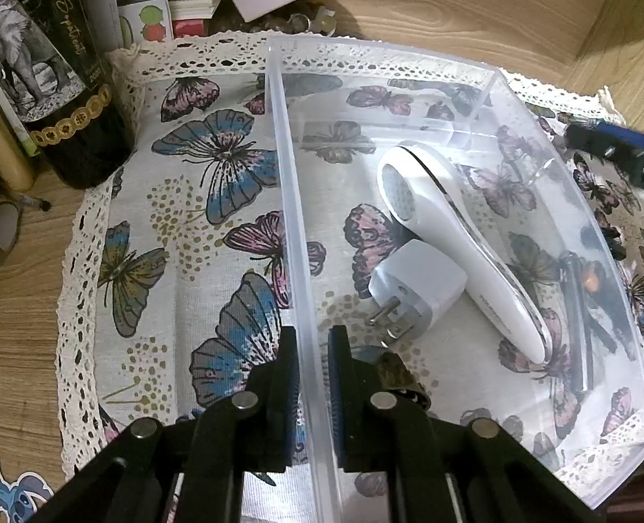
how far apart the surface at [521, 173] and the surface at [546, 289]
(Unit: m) 0.082
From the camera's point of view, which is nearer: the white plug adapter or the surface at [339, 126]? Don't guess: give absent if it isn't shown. white plug adapter
